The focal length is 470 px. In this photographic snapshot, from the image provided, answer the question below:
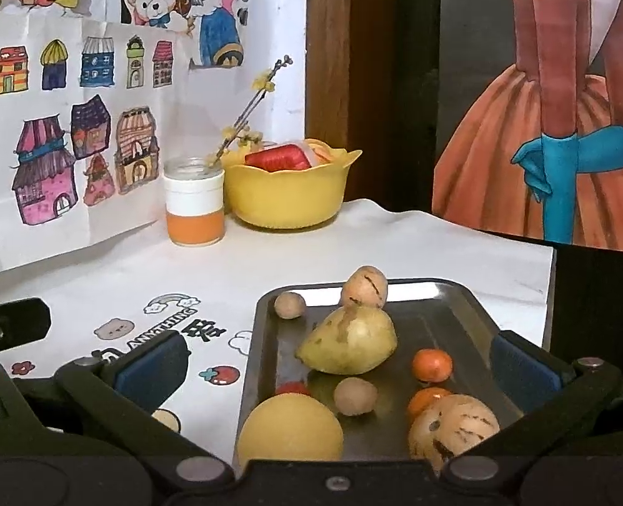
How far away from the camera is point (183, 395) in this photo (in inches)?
12.74

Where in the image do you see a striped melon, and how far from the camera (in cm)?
[364,287], 41.2 cm

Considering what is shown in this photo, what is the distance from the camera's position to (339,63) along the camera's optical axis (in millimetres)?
718

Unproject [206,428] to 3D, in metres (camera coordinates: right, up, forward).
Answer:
(-0.071, -0.118, 0.292)

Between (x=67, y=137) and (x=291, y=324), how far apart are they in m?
0.310

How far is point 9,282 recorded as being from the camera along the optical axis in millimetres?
423

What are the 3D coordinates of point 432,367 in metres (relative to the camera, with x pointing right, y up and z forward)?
(0.085, -0.082, 0.317)

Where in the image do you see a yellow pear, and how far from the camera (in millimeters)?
(348,340), 326 millimeters

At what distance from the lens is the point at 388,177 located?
96.0 centimetres

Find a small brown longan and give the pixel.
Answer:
(289,305)

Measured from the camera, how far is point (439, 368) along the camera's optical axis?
31.6cm

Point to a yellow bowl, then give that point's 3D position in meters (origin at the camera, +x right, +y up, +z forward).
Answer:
(292, 195), at (-0.026, 0.075, 0.613)

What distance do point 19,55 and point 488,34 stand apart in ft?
2.592

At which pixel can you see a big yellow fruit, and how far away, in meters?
[289, 431], 0.224 meters

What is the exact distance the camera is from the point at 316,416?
234mm

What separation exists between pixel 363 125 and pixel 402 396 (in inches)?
23.46

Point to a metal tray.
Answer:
(465,302)

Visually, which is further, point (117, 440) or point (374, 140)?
point (374, 140)

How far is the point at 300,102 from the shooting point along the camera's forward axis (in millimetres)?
779

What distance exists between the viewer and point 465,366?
13.58 inches

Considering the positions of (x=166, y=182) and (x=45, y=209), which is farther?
(x=166, y=182)

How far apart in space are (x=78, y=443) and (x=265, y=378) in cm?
28.3

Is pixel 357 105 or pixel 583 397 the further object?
pixel 357 105
